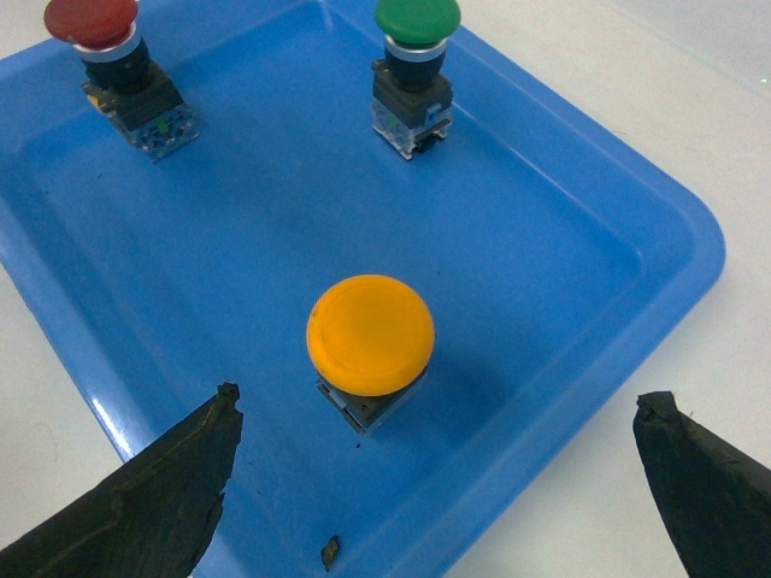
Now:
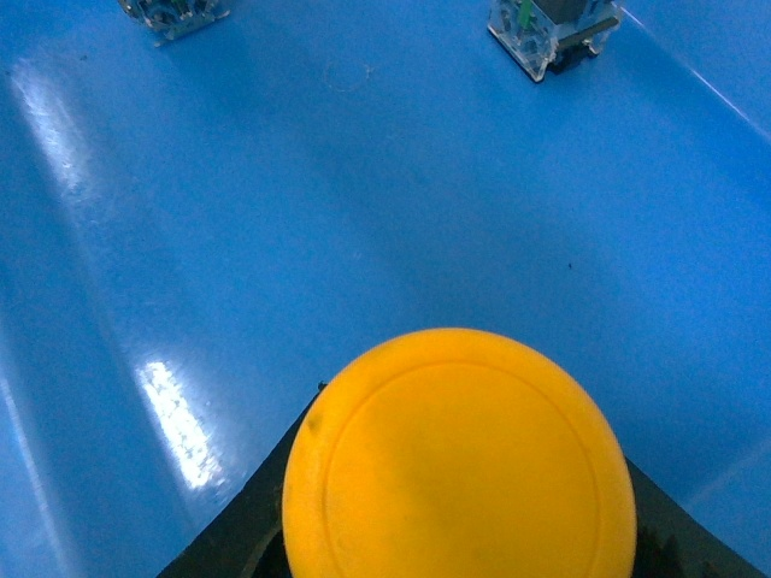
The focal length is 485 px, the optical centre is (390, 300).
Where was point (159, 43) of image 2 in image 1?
[153, 161]
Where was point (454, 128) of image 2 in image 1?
[357, 194]
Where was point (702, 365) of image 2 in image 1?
[520, 317]
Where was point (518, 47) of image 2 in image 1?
[393, 140]
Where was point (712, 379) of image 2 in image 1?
[526, 324]
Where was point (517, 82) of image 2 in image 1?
[395, 160]
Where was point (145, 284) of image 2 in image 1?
[168, 316]
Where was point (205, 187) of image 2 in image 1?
[199, 251]
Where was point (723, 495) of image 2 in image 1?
[532, 385]
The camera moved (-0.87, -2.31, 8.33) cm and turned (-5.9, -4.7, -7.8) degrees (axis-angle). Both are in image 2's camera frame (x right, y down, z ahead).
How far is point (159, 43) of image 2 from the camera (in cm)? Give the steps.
Match in image 1: (153, 161)
Lens distortion: small
Corrected for the turn = (153, 161) rotated by (5.9, 4.7, 7.8) degrees = (217, 82)
Disparity in x = 217 - 159 = 58 px
Pixels from centre = 217 - 390 = -173 px
Depth = (focal length * move right - pixels from centre * move ahead) / disparity = (485 * (-0.87) - (-173) * 8.33) / 58 = (-421.95 - (-1441.09)) / 58 = 1019.14 / 58 = 17.6 cm
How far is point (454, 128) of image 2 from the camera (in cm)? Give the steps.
Match in image 1: (357, 194)
Lens distortion: small
Corrected for the turn = (357, 194) rotated by (5.9, 4.7, 7.8) degrees = (415, 140)
Disparity in x = 415 - 454 = -39 px
Pixels from centre = 415 - 390 = 25 px
Depth = (focal length * move right - pixels from centre * move ahead) / disparity = (485 * (-0.87) - 25 * 8.33) / (-39) = (-421.95 - 208.25) / (-39) = -630.2 / (-39) = 16.2 cm
